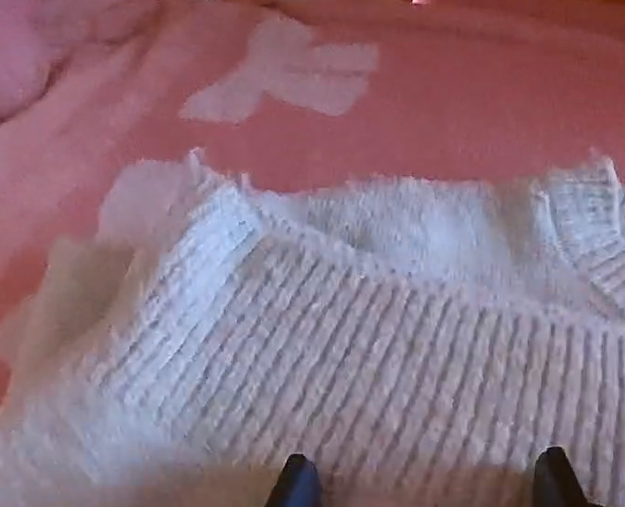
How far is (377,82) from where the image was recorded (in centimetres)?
28.5

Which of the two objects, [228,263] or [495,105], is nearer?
[228,263]

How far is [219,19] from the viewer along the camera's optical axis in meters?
0.350

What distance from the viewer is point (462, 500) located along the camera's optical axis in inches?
4.34

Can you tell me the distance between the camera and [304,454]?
122 millimetres

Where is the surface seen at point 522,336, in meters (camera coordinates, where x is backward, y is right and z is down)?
(-0.139, 0.054, 0.021)

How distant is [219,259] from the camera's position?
0.519ft

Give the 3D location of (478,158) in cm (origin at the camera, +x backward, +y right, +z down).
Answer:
(-23.9, 7.0, -4.2)

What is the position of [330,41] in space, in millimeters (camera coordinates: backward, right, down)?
(-320, 6, -125)

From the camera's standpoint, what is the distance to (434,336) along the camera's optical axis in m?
0.142

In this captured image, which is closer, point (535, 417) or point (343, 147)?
point (535, 417)

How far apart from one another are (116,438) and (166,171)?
0.154 meters

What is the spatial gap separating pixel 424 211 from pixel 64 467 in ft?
0.439

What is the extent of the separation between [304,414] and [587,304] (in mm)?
95

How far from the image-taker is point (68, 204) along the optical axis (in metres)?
0.245

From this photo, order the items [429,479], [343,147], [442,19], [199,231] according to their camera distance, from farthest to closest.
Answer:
[442,19]
[343,147]
[199,231]
[429,479]

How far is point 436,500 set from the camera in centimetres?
11.2

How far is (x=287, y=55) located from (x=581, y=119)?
163 mm

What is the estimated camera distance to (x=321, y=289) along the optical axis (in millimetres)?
155

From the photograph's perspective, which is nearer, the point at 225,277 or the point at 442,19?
the point at 225,277

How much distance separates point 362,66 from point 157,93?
0.365 feet

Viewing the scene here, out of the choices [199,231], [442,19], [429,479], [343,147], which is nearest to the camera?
[429,479]

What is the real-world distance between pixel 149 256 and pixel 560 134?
0.195 metres
